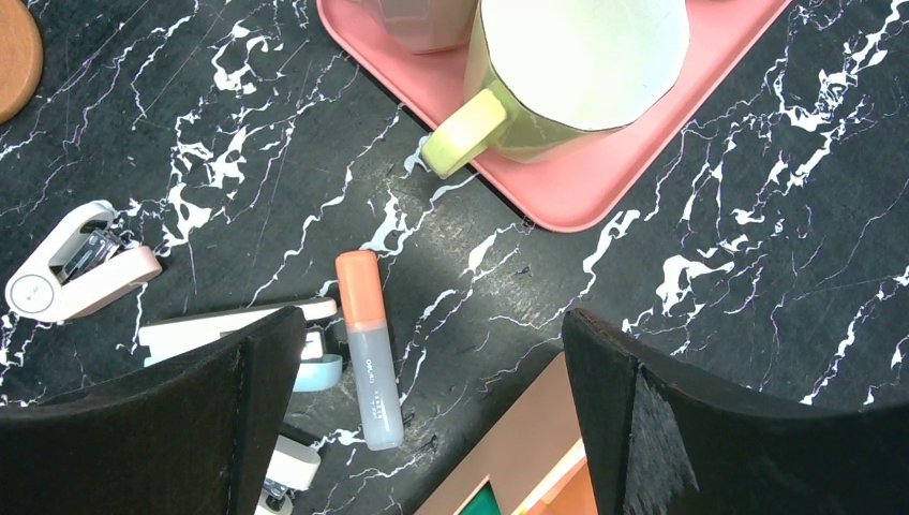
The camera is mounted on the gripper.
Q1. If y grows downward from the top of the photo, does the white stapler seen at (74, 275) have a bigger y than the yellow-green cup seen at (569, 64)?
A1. yes

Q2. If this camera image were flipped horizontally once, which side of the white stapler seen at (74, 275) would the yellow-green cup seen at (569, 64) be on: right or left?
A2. left

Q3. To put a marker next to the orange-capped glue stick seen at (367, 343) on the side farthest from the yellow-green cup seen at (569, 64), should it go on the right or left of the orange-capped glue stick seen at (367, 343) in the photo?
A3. left

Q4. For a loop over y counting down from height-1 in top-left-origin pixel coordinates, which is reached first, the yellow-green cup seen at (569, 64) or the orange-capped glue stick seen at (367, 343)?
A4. the orange-capped glue stick

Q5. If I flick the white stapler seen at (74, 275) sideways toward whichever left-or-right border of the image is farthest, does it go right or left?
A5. right

